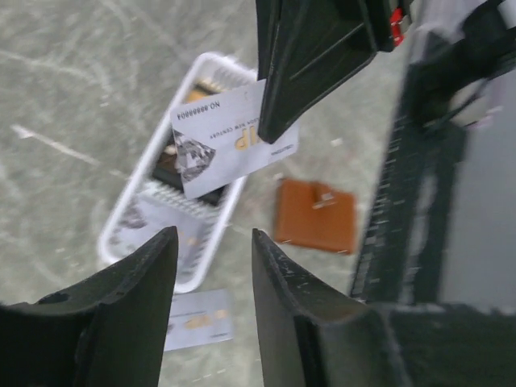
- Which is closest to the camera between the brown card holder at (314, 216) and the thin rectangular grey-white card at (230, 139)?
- The thin rectangular grey-white card is nearer.
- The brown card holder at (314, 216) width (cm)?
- I'd put it at 10.6 centimeters.
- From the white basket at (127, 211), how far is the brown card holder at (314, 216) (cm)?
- Looks like 22.1 centimeters.
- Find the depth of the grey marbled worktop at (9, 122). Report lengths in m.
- I'd say 0.377 meters.
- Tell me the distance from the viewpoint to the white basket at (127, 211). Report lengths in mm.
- Around 373 millimeters.
